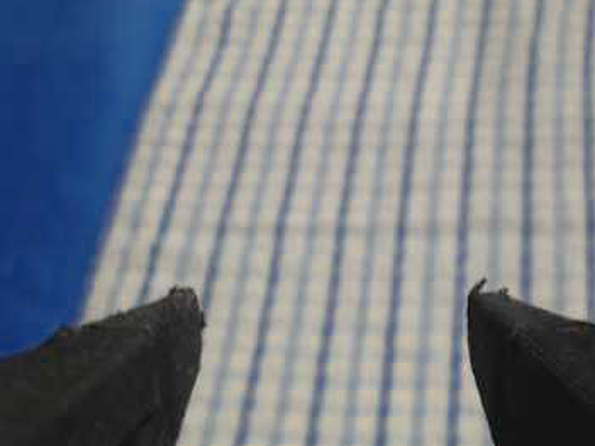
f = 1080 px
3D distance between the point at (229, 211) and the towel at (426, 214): 9.0 cm.
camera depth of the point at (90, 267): 48.4 cm.
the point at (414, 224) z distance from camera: 47.6 cm.
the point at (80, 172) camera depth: 52.7 cm.
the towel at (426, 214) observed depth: 48.0 cm.
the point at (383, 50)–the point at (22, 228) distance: 20.3 cm.
